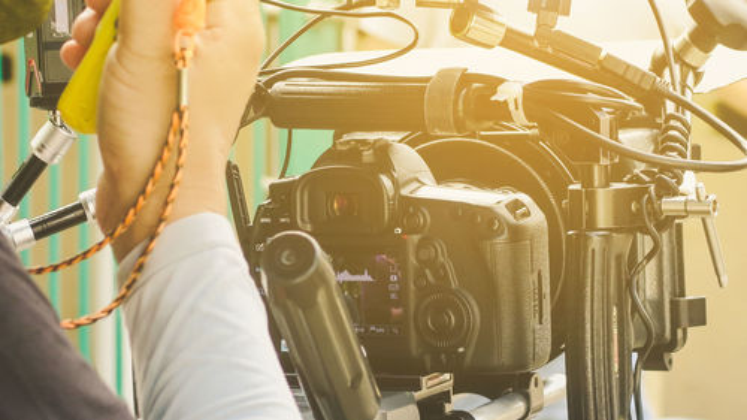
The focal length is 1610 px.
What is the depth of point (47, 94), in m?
0.860
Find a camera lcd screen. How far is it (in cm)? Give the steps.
Pixel: (372, 292)
Opposite edges: (356, 253), (390, 335)
Size in the image = √((390 − 356)² + (335 − 253)²) = 89 px
True size ≈ 4.8 cm
Depth = focal length × true size / size in the image = 1610 × 4.8 / 89 = 86.8 cm
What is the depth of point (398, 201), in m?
0.869
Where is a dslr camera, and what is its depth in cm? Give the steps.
Pixel: (423, 259)
Opposite edges: (289, 178), (549, 343)
Size in the image = √((549 − 289)² + (343 − 178)²) = 308 px
True size ≈ 16.5 cm
Depth = focal length × true size / size in the image = 1610 × 16.5 / 308 = 86.2 cm
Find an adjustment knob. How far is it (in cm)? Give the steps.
Pixel: (445, 319)
Opposite edges: (438, 349), (454, 289)
Size in the image = √((454 − 438)² + (349 − 289)²) = 62 px
True size ≈ 3.3 cm
Depth = focal length × true size / size in the image = 1610 × 3.3 / 62 = 85.7 cm
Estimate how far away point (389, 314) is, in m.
0.869
